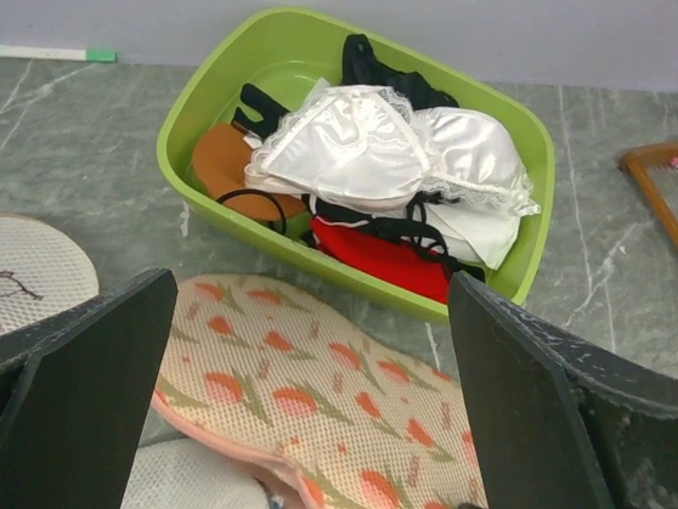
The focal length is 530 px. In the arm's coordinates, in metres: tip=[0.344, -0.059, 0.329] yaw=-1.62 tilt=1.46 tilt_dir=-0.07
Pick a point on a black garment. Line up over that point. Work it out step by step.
Black garment: at (366, 71)
Going straight down, the gripper lands at: (255, 430)
Offset right in the picture ≈ 0.080 m
Offset up in the picture ≈ 0.344 m
Picture right, in the arm's axes = (cos(yaw), sin(yaw)) = (cos(-1.62), sin(-1.62)) = (-0.049, -0.999)
Picture up, in the arm's axes = (-sin(yaw), cos(yaw)) = (0.999, -0.049)
Move = offset right * picture right + offset up * picture up = 0.080 * (-0.049, -0.999) + 0.344 * (0.999, -0.049) = (0.340, -0.097) m
Goal = tip + move = (0.344, -0.059) + (0.340, -0.097) = (0.684, -0.156) m
Distance to move = sqrt(0.340^2 + (-0.097)^2) = 0.354 m
Lined up before moving (within 0.02 m)? 0.354 >= 0.02, so no
